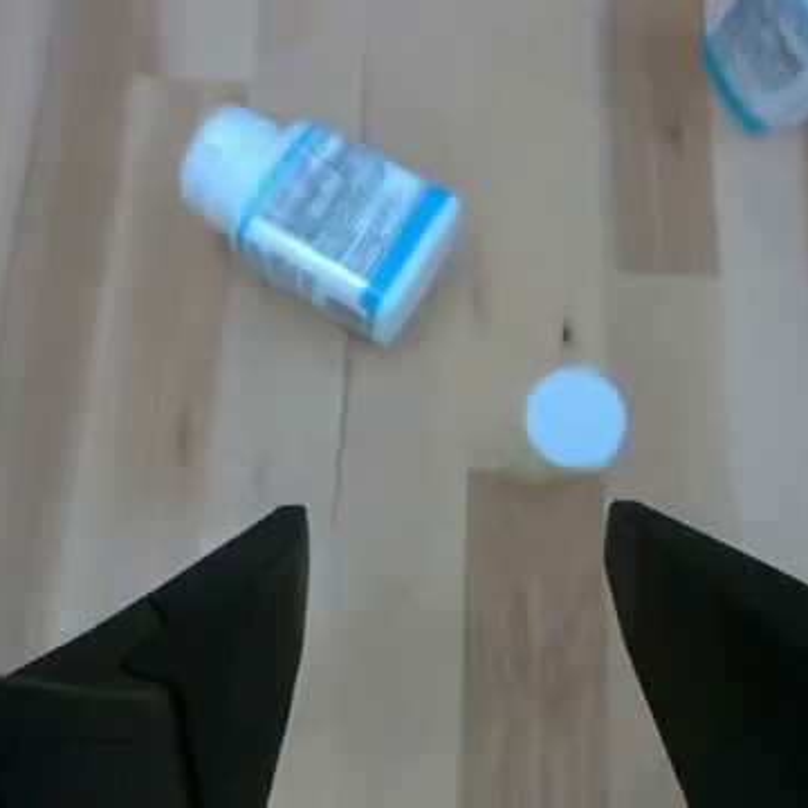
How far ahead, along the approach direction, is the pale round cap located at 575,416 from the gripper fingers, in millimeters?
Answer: 80 mm.
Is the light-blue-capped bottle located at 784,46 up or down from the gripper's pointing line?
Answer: Up.
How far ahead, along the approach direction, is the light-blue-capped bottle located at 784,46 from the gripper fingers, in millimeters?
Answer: 171 mm.
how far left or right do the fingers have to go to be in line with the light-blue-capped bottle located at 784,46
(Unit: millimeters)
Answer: Right 120 mm.
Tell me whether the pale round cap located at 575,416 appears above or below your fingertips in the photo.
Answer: Above.
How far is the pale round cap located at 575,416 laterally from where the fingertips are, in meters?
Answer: Right 0.037 m.
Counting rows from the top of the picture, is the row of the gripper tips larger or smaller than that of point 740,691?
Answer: Smaller.
